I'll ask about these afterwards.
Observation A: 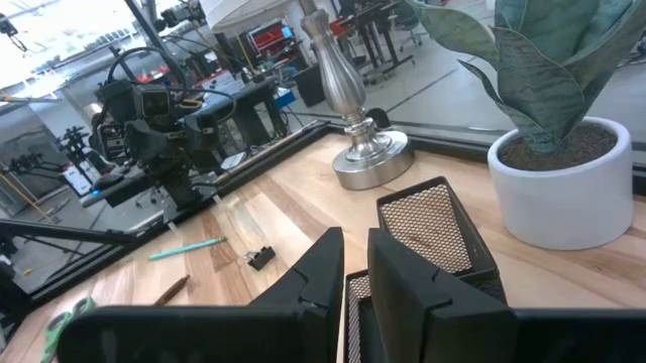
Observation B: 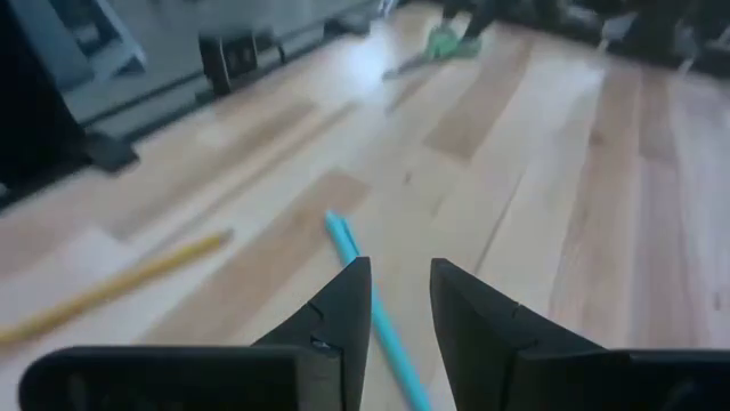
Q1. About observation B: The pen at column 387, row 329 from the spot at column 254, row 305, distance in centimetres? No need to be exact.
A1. Roughly 7 cm.

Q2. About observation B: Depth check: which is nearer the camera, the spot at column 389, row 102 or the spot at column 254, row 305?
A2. The spot at column 254, row 305.

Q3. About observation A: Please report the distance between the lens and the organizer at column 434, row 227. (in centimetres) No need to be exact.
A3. Roughly 25 cm.

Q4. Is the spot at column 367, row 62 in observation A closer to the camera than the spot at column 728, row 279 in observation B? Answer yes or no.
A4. No.

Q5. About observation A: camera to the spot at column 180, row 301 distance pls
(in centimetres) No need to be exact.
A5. Roughly 44 cm.

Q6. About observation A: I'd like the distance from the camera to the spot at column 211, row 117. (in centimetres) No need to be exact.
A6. Roughly 58 cm.

